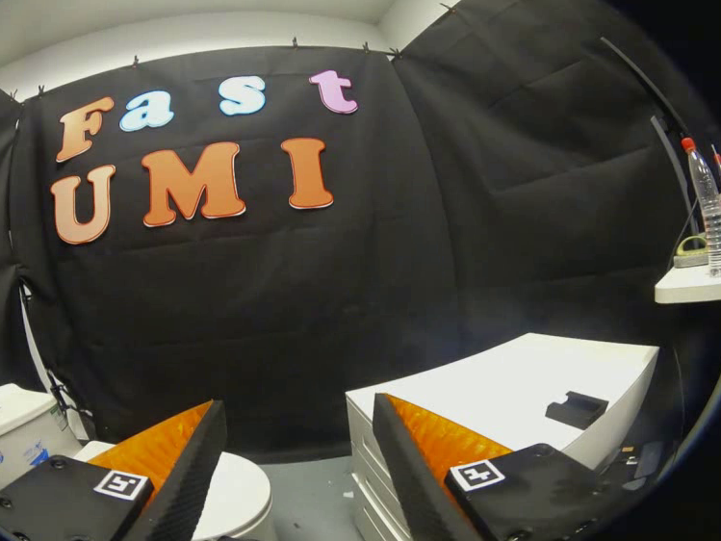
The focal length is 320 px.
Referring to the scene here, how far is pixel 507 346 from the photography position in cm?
67.0

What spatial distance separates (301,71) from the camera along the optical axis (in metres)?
1.163

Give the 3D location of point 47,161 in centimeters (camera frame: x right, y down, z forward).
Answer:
(-142.3, -63.2, 83.6)

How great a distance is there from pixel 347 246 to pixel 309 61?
3.457 feet

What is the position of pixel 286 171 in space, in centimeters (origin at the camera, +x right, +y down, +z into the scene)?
(-26.8, -43.3, 112.2)

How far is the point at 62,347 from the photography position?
3.035ft

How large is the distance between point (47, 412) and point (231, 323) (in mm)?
759

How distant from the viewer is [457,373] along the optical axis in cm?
55.2

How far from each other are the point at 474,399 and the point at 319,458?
1122mm

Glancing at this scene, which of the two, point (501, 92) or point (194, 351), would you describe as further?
point (194, 351)

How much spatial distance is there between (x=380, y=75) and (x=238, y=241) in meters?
1.106

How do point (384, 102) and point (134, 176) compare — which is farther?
point (384, 102)

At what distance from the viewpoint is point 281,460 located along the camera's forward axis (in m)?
1.145

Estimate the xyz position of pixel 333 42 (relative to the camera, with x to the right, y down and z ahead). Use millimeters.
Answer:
(-53, -1360, 1230)

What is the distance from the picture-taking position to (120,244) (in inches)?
37.57

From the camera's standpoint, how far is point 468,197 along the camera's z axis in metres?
1.140

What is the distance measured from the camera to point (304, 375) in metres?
1.159

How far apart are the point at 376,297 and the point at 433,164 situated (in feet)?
2.214

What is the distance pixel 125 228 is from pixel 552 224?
4.950 feet

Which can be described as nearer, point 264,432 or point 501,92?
point 501,92

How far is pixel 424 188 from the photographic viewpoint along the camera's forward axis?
1232mm
